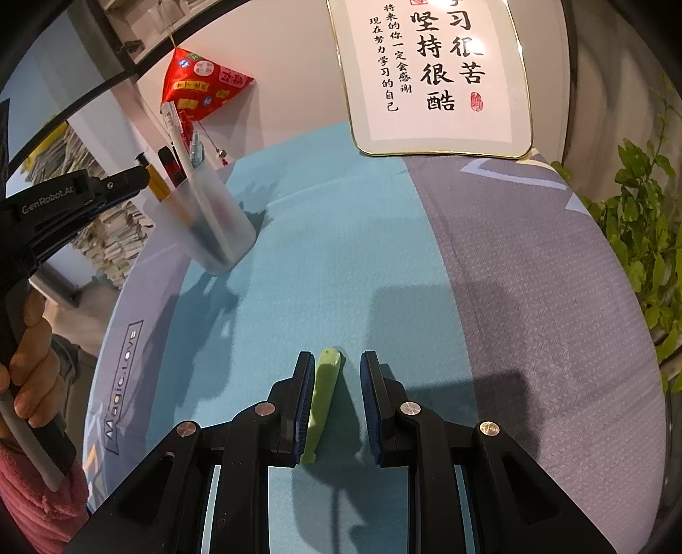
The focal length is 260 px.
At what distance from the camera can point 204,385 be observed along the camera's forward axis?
0.172m

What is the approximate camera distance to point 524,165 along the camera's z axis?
187 mm

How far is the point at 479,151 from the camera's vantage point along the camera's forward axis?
207 millimetres

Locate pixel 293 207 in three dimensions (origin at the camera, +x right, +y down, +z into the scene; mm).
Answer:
(-46, -85, 253)

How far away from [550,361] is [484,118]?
22.1cm

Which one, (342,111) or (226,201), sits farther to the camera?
(342,111)

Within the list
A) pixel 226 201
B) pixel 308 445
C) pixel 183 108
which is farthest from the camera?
pixel 183 108

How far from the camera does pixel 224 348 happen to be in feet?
0.608

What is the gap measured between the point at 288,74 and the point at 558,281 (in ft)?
1.970

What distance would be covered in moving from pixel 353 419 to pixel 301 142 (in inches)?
14.65

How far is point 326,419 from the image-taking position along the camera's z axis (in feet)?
0.434

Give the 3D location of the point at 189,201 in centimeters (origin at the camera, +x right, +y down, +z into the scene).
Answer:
(-11.9, -7.1, 17.5)

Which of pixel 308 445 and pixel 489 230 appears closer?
pixel 308 445

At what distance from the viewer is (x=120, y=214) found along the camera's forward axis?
2.536ft

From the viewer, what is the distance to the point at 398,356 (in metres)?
0.143

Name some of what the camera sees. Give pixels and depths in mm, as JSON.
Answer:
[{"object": "cup", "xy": [205, 222], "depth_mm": 194}]

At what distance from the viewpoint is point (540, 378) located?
0.346 feet

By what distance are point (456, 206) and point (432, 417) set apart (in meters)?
0.168
